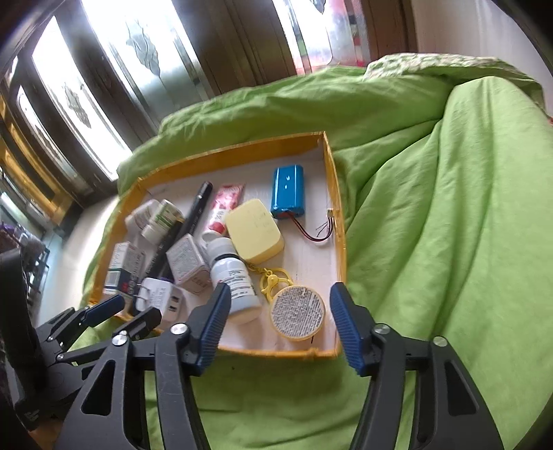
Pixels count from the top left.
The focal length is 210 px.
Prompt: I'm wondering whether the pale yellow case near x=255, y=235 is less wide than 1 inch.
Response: no

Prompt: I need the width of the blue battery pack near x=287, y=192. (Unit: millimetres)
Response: 34 millimetres

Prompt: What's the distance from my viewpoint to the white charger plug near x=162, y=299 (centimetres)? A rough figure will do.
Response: 18 centimetres

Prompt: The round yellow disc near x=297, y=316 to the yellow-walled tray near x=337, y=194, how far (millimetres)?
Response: 103 millimetres

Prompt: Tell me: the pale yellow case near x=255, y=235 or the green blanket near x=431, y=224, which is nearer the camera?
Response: the green blanket

